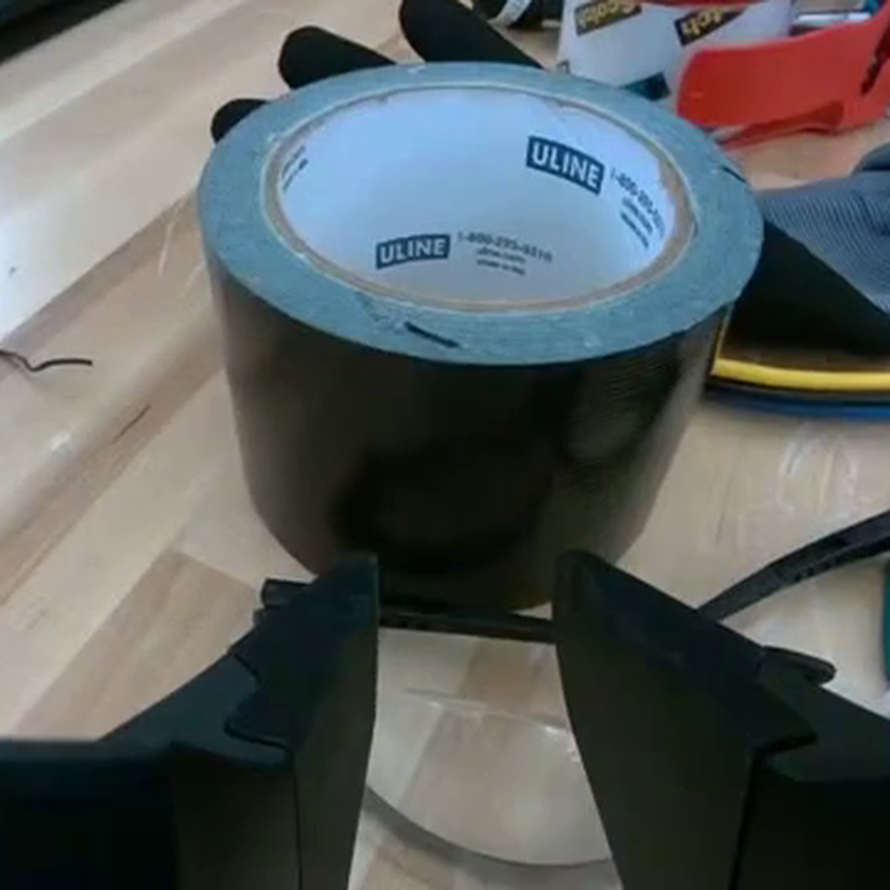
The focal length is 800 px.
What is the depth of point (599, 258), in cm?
18.1
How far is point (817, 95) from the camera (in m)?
0.294
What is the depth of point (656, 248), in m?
0.158
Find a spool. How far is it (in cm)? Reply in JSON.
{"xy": [480, 226], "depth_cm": 20.1}
